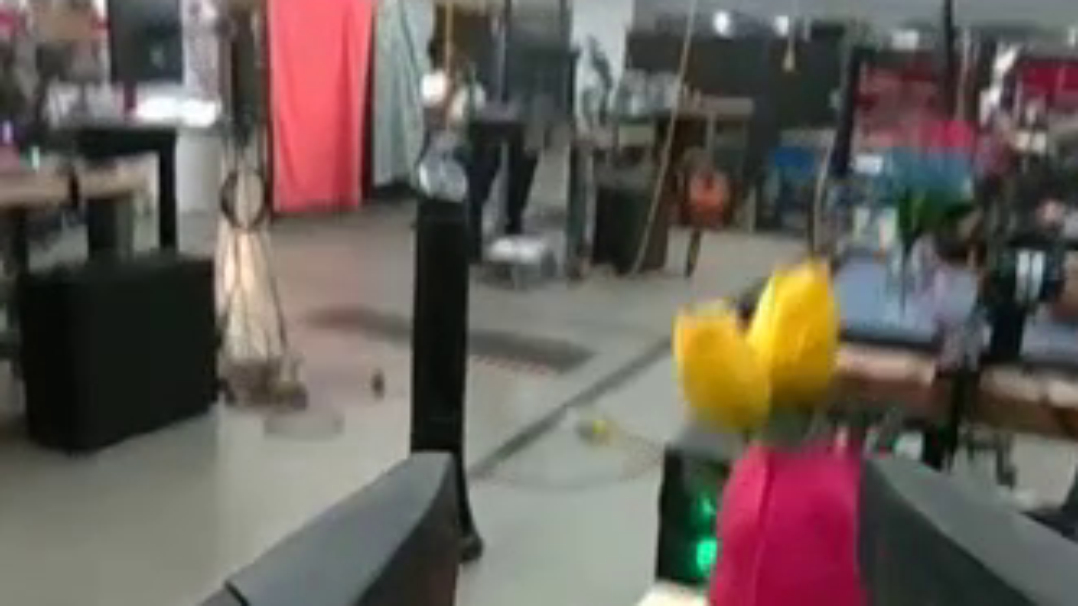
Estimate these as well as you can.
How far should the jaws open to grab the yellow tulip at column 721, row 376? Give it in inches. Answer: 1.2 in, roughly.
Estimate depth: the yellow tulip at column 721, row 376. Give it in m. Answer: Around 0.381 m.
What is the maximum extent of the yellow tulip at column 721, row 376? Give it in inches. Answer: 1.8 in or so.
